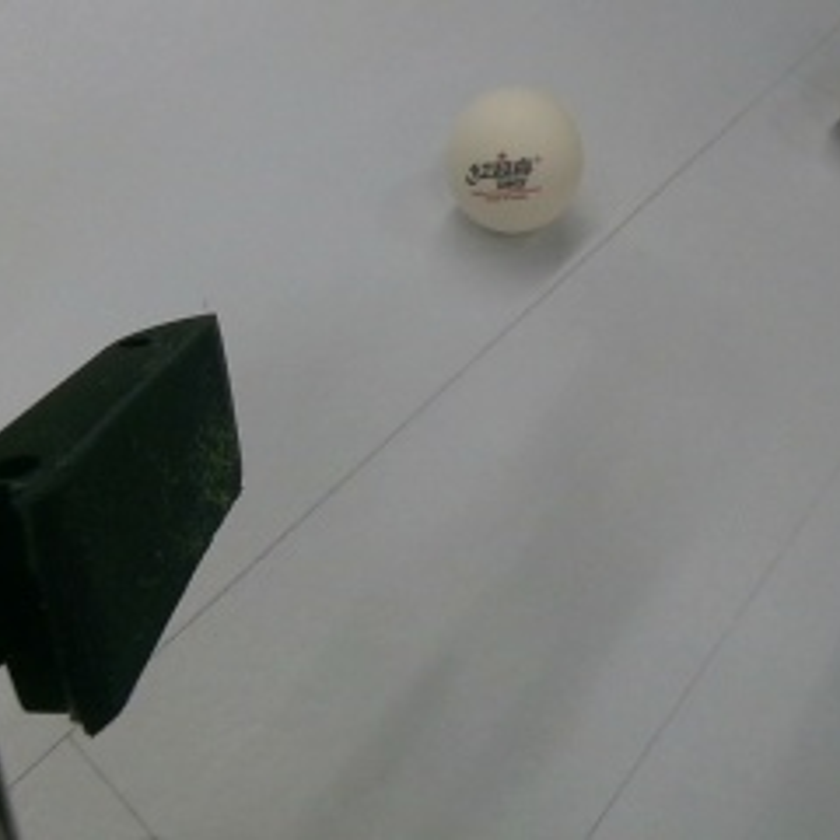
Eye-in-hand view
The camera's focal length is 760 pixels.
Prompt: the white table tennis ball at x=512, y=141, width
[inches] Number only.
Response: 1.4

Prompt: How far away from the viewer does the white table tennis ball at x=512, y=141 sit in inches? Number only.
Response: 7.9

